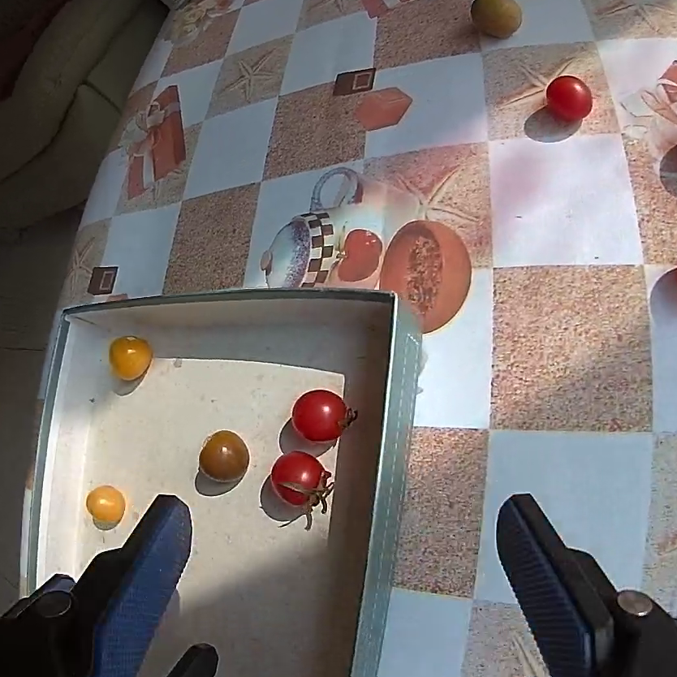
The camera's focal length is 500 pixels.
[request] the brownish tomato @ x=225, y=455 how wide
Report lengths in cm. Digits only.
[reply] 2.2
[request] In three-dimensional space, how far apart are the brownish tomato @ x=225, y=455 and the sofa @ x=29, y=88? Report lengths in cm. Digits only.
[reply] 96.9
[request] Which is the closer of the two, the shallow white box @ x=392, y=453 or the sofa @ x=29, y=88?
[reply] shallow white box
